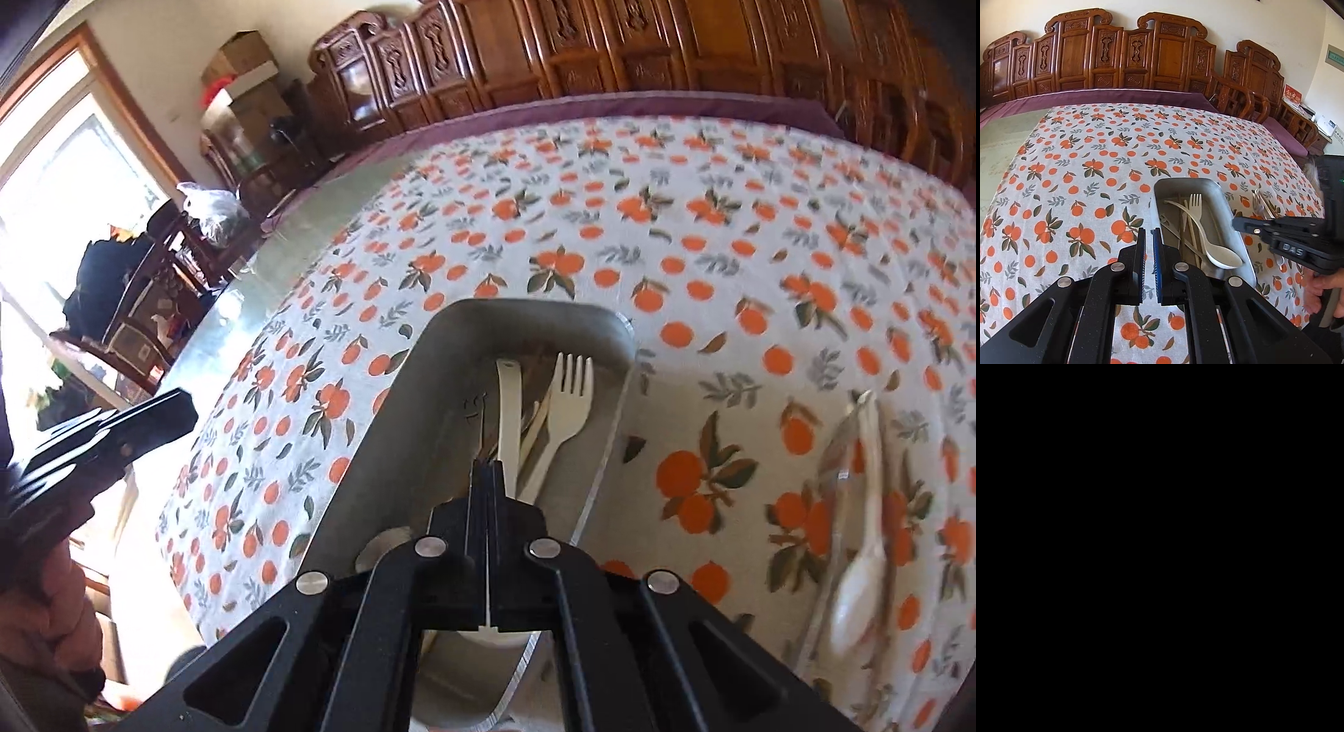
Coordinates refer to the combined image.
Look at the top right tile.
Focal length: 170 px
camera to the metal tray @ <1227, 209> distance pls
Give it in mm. 268 millimetres
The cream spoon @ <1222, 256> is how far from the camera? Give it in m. 0.22 metres
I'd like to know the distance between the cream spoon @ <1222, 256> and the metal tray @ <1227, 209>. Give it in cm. 8 centimetres
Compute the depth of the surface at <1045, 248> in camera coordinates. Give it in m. 0.21 metres
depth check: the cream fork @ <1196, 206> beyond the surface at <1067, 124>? no
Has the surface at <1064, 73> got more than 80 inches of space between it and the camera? no
